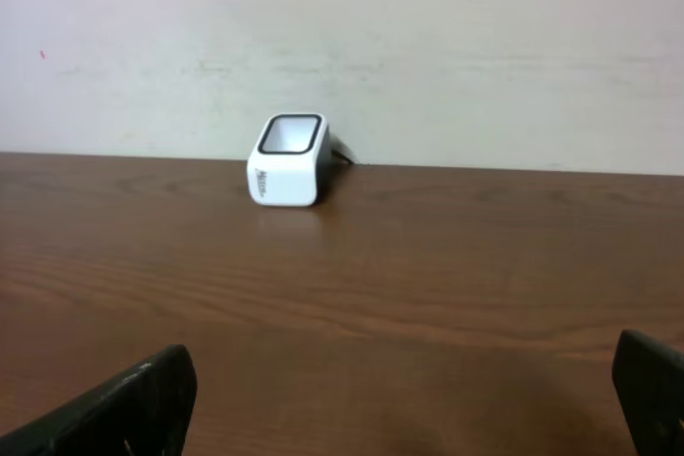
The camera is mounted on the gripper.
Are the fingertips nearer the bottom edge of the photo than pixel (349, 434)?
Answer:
Nope.
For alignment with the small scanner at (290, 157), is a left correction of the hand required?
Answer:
Yep
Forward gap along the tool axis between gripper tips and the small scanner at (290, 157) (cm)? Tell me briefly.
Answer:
40.5cm in the pointing direction.
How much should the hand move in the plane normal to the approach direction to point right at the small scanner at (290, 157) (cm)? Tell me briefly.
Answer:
You'd move 12.7cm to the left and 5.7cm down.
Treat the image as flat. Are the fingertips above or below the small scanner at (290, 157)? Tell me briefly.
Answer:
In the image, the fingertips are below the small scanner at (290, 157).
